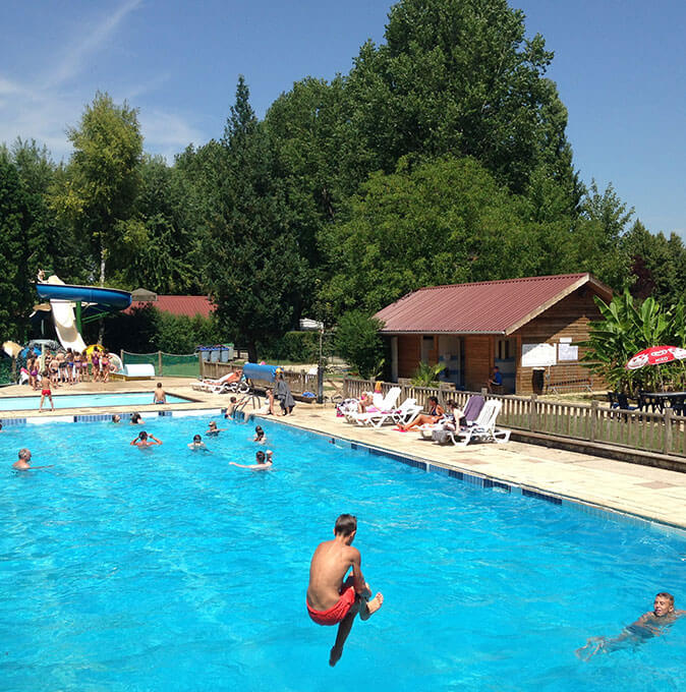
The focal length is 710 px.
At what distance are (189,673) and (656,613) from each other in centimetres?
558

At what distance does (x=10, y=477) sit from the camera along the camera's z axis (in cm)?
1767

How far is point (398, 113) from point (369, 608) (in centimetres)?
4825

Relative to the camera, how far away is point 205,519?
14.2 meters

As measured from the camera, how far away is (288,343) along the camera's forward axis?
5322cm

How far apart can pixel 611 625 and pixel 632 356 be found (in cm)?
1411

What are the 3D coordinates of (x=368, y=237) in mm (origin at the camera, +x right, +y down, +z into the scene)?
(1471, -6143, 40438)

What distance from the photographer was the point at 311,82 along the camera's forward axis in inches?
2751

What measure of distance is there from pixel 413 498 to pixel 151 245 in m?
58.0

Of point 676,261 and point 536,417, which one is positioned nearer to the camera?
point 536,417

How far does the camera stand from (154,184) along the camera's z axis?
6812cm

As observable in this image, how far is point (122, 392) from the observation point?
33.1 meters

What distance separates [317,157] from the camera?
59375 millimetres

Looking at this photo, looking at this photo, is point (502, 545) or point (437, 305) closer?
point (502, 545)

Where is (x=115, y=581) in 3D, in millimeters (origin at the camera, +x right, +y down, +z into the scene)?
(-3492, 3617, 10953)

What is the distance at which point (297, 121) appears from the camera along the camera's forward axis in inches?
2682

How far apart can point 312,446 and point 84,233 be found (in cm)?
4443

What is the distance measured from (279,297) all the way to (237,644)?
3953 centimetres

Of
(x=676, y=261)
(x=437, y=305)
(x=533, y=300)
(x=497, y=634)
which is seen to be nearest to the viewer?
(x=497, y=634)

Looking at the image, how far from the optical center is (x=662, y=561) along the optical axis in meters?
10.7

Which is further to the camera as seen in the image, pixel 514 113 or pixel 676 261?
pixel 676 261

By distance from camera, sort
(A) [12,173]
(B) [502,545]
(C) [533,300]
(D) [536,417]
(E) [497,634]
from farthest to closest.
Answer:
1. (A) [12,173]
2. (C) [533,300]
3. (D) [536,417]
4. (B) [502,545]
5. (E) [497,634]

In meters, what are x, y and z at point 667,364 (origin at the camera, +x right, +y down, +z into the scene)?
(9.71, 0.56, 21.38)
